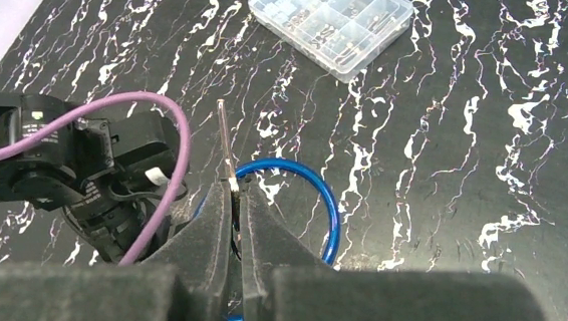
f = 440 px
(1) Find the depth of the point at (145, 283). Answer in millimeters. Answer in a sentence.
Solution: The point at (145, 283) lies at roughly 34 millimeters from the camera.
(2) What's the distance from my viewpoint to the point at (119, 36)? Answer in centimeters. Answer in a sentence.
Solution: Seen from the camera, the point at (119, 36) lies at a depth of 72.7 centimeters.
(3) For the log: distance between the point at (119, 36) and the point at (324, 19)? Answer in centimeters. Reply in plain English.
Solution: Straight-line distance, the point at (119, 36) to the point at (324, 19): 36.9 centimeters.
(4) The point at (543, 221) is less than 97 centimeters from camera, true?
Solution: yes
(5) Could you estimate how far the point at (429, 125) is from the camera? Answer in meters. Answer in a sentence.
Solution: In camera coordinates, the point at (429, 125) has a depth of 0.543 meters.
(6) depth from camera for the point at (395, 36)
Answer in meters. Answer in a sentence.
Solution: The distance from the camera to the point at (395, 36) is 0.592 meters.
